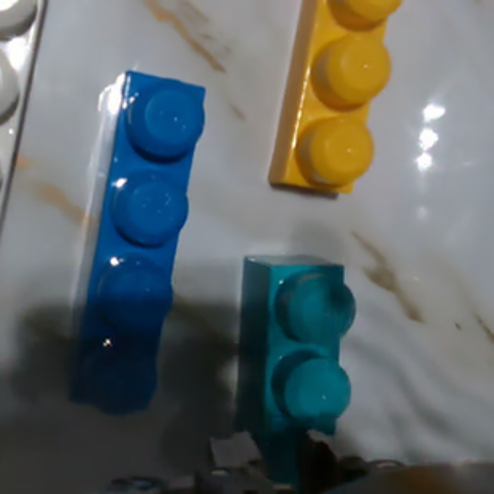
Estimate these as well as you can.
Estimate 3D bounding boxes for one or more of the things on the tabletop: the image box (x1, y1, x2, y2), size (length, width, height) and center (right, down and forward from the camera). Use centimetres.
blue toy brick: [70, 71, 205, 415]; [12.0, 3.0, 5.6]; [-4.5, -0.2, 27.8] cm
blue toy brick: [237, 256, 356, 481]; [8.8, 3.0, 5.7]; [1.5, 4.8, 30.2] cm

